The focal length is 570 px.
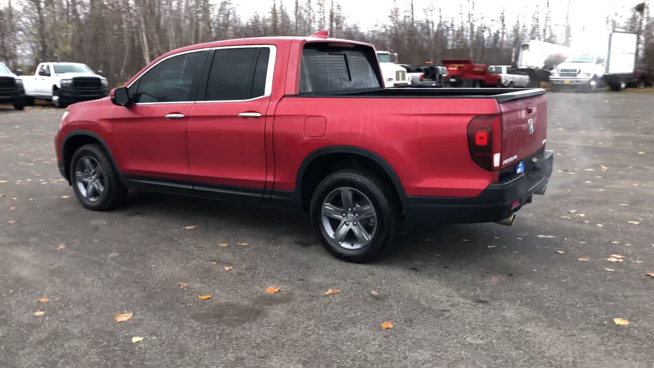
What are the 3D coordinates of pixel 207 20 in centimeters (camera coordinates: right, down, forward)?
(-832, -1133, 3988)

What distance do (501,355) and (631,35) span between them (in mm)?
38163

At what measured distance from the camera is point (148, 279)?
4.70 metres

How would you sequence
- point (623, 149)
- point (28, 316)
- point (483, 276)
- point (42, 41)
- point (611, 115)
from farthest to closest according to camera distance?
point (42, 41) > point (611, 115) > point (623, 149) > point (483, 276) > point (28, 316)

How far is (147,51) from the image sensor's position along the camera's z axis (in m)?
36.3

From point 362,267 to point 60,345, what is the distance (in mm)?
2447

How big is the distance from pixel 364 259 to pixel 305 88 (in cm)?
168

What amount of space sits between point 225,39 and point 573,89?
25586 mm

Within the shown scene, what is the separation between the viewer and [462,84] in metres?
34.6

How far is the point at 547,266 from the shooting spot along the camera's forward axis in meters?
4.99

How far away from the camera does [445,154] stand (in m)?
4.45

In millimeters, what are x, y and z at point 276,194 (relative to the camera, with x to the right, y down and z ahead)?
(-478, 98, 5402)

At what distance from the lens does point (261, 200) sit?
551cm

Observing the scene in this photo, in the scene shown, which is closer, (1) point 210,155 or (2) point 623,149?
(1) point 210,155

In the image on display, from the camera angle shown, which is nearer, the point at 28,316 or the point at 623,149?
the point at 28,316

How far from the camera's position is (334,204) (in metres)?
5.18

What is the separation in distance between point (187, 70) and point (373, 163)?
2346 mm

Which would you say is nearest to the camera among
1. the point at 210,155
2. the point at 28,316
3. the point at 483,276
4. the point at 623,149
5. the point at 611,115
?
the point at 28,316

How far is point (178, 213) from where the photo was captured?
6832 mm

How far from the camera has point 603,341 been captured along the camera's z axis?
3592 mm

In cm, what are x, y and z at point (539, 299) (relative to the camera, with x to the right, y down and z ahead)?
(158, 86, 427)

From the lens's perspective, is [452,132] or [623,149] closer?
[452,132]

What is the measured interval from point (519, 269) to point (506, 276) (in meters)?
0.24
